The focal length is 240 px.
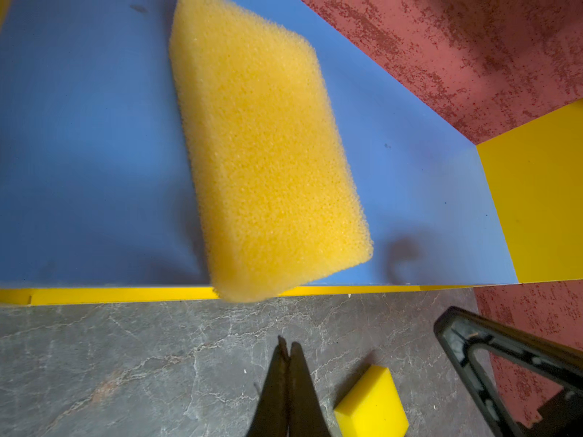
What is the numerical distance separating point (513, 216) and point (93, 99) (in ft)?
1.52

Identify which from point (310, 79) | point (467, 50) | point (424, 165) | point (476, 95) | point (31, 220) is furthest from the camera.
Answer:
point (476, 95)

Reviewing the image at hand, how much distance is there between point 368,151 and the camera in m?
0.19

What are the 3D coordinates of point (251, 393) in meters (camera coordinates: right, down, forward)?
(-0.037, 0.153, 0.230)

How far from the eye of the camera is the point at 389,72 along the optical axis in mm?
388

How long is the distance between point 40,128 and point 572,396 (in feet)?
0.76

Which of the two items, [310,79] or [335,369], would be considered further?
[335,369]

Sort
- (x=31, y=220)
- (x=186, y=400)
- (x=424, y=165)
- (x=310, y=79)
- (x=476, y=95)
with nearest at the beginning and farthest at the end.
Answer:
(x=31, y=220) → (x=310, y=79) → (x=186, y=400) → (x=424, y=165) → (x=476, y=95)

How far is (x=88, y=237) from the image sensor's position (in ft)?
0.25

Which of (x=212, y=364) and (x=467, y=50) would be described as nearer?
(x=212, y=364)

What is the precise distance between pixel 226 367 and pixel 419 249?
193mm

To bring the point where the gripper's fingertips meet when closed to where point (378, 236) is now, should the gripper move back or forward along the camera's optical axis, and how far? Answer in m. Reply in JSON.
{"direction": "forward", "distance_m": 0.074}

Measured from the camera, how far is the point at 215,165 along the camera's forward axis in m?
0.08

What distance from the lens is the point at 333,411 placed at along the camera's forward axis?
0.909 feet

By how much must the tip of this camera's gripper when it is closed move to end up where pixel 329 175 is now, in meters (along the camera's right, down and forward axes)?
(0.020, -0.069, 0.019)

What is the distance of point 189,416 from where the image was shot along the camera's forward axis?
19.7 cm

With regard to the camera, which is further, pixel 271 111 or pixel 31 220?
pixel 271 111

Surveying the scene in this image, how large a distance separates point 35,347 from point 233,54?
208 mm

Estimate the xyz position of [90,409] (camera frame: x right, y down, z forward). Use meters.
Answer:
(-0.136, 0.120, 0.165)

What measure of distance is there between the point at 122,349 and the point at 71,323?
0.04 m

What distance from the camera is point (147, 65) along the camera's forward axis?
10.2 centimetres

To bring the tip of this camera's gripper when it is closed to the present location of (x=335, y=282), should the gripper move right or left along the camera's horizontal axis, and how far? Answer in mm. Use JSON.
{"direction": "right", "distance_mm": 26}

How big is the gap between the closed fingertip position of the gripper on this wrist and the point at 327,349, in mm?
228

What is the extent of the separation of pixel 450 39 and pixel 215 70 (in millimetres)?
397

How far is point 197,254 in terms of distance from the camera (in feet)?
0.31

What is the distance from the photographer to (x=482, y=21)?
32.3 centimetres

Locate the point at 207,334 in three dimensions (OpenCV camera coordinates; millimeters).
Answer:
(-76, 97, 221)
